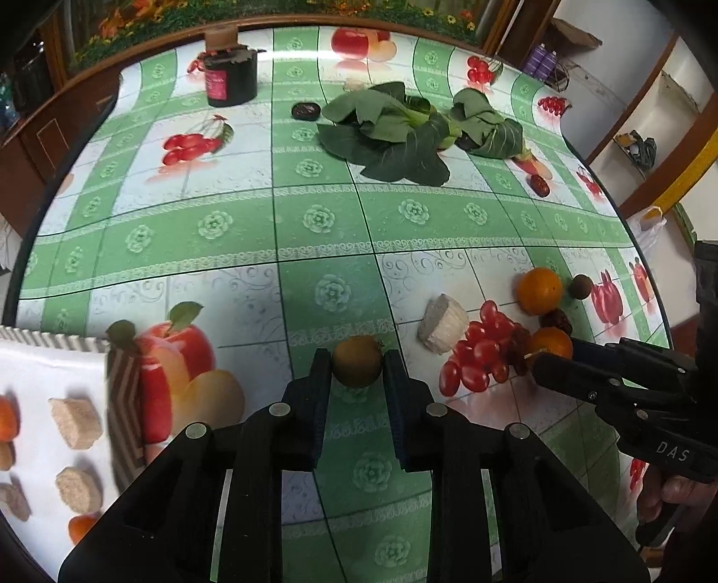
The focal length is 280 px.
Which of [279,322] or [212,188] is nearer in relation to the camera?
[279,322]

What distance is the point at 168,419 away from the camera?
106 millimetres

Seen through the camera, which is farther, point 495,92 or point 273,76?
point 495,92

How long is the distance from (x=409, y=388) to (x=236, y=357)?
0.087 meters

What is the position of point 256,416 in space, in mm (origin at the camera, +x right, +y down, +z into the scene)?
(-30, 38, 75)

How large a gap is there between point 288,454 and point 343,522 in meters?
0.079

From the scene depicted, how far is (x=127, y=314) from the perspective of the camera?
122mm

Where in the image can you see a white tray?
(41,395)

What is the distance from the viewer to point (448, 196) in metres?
0.208

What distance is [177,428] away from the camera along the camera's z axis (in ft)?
0.347

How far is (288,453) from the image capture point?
0.067 meters

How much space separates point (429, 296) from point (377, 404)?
72 millimetres

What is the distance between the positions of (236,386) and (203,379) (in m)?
0.018

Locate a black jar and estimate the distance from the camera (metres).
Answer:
(231,74), 0.186 metres

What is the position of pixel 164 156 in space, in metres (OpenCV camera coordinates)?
(-0.166, -0.120, 0.177)

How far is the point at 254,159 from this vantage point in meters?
0.188

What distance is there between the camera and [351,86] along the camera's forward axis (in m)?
0.258

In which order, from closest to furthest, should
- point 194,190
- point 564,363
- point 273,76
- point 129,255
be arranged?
1. point 564,363
2. point 129,255
3. point 194,190
4. point 273,76

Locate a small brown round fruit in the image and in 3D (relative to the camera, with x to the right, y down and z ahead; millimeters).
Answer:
[357,361], at (1, 29, 116)

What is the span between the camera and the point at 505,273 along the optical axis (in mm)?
185
